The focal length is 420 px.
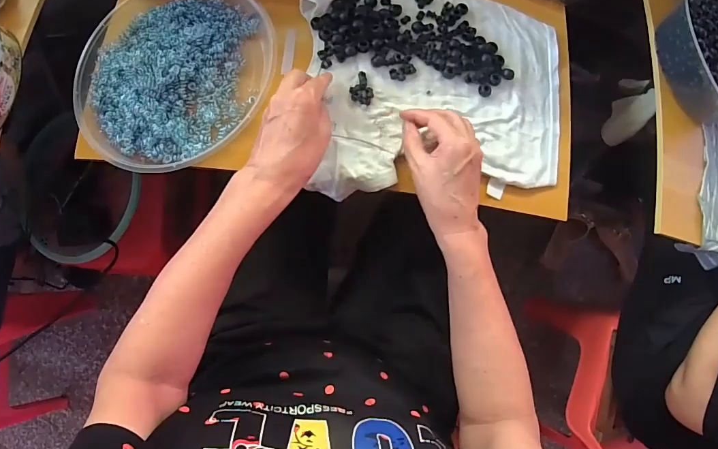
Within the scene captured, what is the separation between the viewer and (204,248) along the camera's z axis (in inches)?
13.14

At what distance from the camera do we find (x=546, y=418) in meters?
1.00

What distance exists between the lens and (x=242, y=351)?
1.377 feet

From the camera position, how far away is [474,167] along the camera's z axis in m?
0.39

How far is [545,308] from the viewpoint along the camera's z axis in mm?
983

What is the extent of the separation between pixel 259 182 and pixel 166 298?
0.12 metres

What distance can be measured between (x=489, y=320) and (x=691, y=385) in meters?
0.32

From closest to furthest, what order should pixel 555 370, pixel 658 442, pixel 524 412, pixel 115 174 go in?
pixel 524 412 → pixel 658 442 → pixel 115 174 → pixel 555 370

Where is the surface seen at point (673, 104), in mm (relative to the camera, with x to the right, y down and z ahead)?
(454, -185, 466)

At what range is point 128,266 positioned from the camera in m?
0.62

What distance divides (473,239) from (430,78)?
19.6 centimetres

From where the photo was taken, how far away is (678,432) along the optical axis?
0.41 metres

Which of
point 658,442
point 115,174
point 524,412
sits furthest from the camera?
point 115,174

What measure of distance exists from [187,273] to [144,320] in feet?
0.18

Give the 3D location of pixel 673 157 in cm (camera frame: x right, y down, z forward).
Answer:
(43.8, -10.4, 46.2)

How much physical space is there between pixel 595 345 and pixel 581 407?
0.417ft

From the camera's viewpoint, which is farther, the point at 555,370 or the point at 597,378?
the point at 555,370

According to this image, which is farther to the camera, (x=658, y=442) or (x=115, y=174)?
(x=115, y=174)

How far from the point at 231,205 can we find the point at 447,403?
1.064 ft

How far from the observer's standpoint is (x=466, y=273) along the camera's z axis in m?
0.39

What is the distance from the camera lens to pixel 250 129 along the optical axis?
1.290 ft

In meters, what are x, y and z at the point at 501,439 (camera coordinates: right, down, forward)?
(0.135, 0.200, 0.342)

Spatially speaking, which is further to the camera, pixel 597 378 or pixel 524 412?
pixel 597 378
